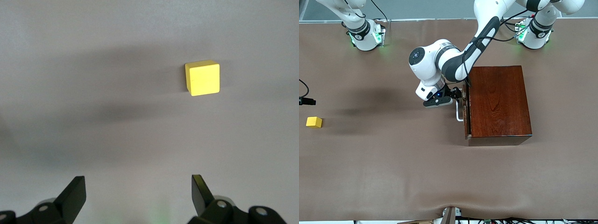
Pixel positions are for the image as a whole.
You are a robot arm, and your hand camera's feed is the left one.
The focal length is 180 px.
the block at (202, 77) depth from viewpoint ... 306 mm
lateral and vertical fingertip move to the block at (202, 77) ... 100 mm to the right and 101 mm up
